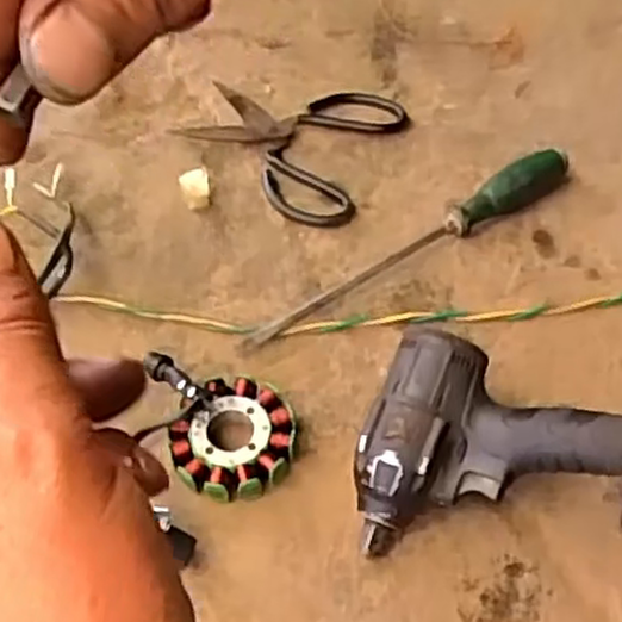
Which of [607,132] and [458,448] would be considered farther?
[607,132]

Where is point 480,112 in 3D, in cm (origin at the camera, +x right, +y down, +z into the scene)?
(15.0, -17.4, 81.7)

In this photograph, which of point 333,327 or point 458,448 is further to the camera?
point 333,327

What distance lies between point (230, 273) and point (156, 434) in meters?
0.162

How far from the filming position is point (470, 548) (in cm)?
57.2

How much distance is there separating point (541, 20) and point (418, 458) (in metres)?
0.525

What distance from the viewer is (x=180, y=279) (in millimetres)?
716

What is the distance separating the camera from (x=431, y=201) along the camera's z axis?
76.7 cm

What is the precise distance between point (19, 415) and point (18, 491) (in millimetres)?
16

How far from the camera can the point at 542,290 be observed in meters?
0.698

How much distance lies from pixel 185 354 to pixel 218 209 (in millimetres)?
151

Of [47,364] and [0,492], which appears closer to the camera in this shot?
[0,492]

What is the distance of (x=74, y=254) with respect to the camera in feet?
2.379

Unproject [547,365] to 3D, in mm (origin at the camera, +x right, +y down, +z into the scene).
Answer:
(171, 39, 652)

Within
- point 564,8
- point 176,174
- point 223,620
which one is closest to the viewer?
point 223,620

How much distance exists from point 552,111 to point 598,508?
15.02 inches

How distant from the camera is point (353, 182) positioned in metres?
0.776

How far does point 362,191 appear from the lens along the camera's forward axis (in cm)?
77.1

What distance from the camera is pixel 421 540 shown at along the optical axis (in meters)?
0.577

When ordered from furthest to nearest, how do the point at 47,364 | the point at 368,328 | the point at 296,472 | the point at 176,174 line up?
1. the point at 176,174
2. the point at 368,328
3. the point at 296,472
4. the point at 47,364

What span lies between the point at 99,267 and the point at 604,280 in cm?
39.5

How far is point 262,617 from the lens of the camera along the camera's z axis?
55.0 cm

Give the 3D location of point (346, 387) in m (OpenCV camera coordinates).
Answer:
(0.025, 0.056, 0.648)
